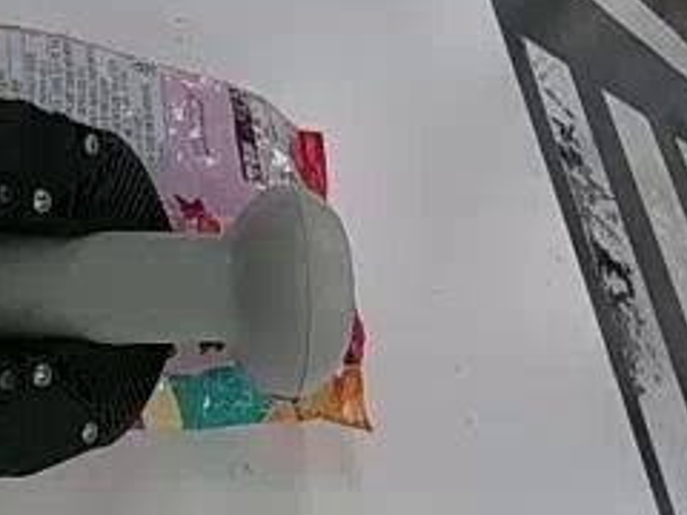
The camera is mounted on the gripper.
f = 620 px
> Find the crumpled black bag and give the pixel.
No crumpled black bag visible
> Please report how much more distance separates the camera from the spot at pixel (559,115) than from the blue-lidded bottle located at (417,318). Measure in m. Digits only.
Blue-lidded bottle not found
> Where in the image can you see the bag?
(75,84)
